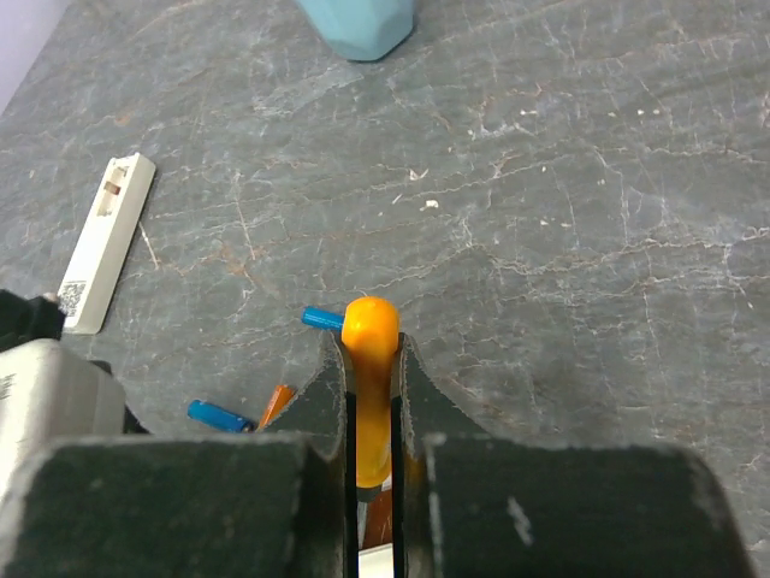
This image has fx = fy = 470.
- Which is farther from the spot the photo was taken from, the orange-handled screwdriver at (369,328) or the white remote at (87,289)?
- The white remote.
